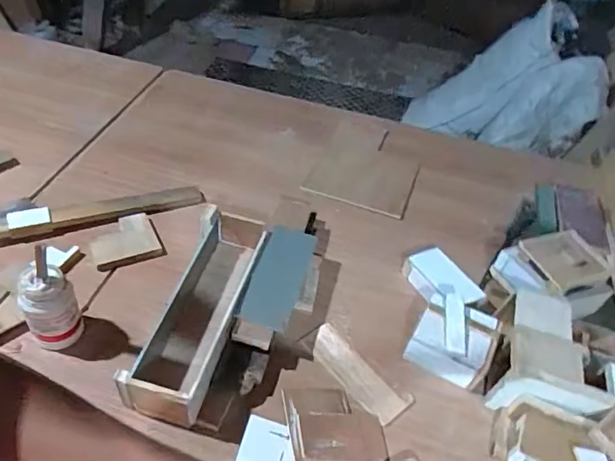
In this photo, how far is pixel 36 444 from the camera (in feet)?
1.15

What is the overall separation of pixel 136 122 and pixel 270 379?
81.2 cm

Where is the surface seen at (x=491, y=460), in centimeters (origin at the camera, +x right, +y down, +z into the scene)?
(26.3, 33.2, 72.0)

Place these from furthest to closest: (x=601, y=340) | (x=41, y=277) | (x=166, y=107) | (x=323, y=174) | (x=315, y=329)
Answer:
(x=166, y=107), (x=323, y=174), (x=601, y=340), (x=315, y=329), (x=41, y=277)

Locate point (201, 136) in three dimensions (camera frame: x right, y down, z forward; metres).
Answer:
(-0.274, -0.238, 1.259)

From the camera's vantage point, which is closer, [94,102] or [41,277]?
[41,277]

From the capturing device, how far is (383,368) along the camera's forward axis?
82.3 centimetres

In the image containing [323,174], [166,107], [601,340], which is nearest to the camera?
[601,340]

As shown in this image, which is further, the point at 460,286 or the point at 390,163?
the point at 390,163

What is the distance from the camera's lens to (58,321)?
729 mm

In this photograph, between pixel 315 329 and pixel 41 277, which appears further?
pixel 315 329

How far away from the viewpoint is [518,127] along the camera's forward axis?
7.892 feet

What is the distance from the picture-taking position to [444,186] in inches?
46.96

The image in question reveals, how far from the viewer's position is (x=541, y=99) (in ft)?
7.74

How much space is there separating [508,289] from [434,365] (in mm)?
255

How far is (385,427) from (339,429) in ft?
0.25

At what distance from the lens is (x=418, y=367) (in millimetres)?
829

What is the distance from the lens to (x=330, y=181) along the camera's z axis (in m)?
1.15

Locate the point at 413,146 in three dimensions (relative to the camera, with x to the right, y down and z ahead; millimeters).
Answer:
(257, -205, 1269)

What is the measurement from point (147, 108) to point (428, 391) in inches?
38.93

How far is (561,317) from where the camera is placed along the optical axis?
0.80 m

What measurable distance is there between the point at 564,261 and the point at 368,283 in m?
0.34

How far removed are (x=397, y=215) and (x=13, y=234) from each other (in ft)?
2.58
